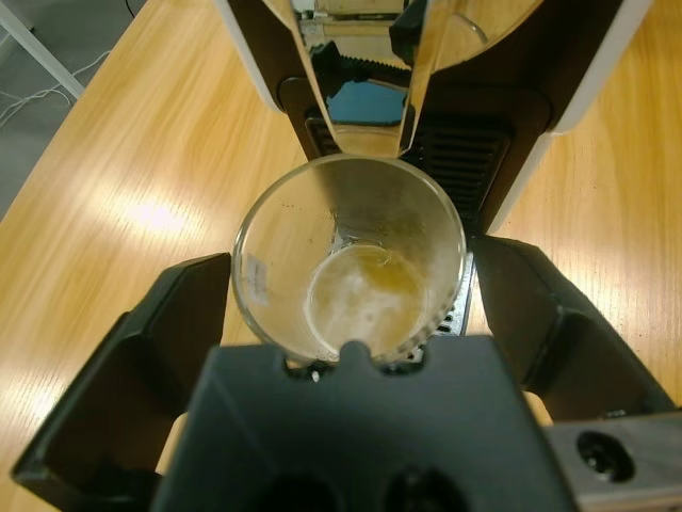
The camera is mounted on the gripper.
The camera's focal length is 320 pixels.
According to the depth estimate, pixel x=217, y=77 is thirty centimetres from the camera.
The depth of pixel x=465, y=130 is ten centimetres.
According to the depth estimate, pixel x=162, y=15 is thirty-four centimetres from the camera.
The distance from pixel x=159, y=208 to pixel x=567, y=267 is thirty centimetres.
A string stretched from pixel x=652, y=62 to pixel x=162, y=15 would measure forty-seven centimetres.
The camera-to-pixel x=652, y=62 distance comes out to twenty-three centimetres.
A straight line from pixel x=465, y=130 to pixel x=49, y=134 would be two hundred nineteen centimetres long.
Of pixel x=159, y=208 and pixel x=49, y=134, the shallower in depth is pixel x=159, y=208.
